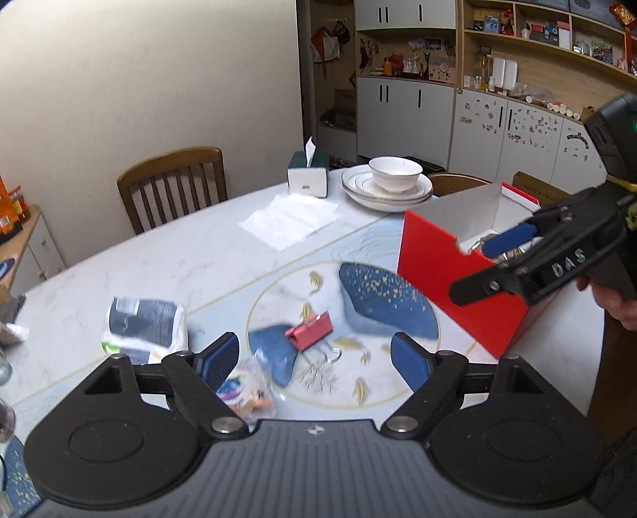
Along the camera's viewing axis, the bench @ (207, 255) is 51 centimeters out.
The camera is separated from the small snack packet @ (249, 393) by 26 centimeters.
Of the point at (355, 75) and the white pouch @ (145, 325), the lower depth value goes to the white pouch @ (145, 325).
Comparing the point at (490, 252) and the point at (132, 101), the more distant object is the point at (132, 101).
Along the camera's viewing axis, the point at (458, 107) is 176 centimeters out.
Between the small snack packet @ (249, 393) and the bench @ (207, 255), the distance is 31 centimeters.
